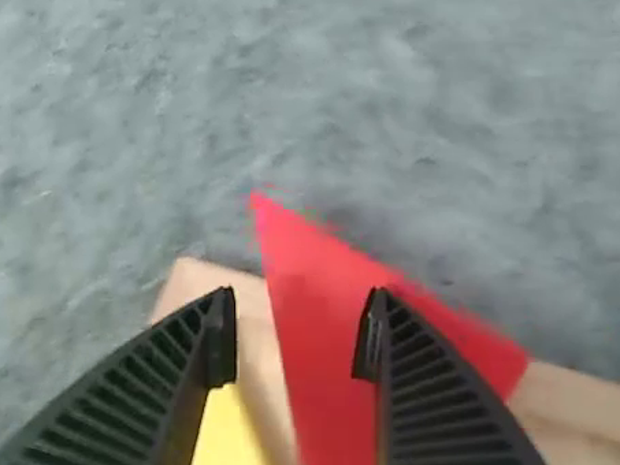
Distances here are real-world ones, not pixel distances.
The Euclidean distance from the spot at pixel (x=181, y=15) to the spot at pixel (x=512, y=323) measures 13.0 cm.
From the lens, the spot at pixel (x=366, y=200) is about 15.9 cm away.
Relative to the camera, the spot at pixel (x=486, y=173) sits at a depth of 15.4 cm.
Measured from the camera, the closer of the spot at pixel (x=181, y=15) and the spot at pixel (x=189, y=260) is the spot at pixel (x=189, y=260).
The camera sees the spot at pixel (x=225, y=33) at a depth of 18.3 cm.
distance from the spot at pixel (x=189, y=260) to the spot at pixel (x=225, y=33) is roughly 7.3 cm
